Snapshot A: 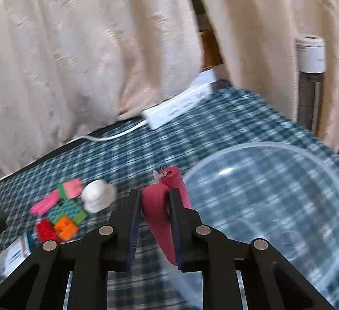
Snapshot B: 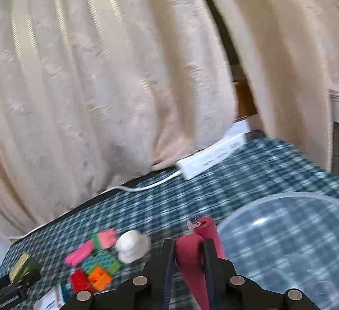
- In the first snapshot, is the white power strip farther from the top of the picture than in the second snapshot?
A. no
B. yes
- A
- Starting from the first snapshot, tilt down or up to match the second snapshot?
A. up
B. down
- A
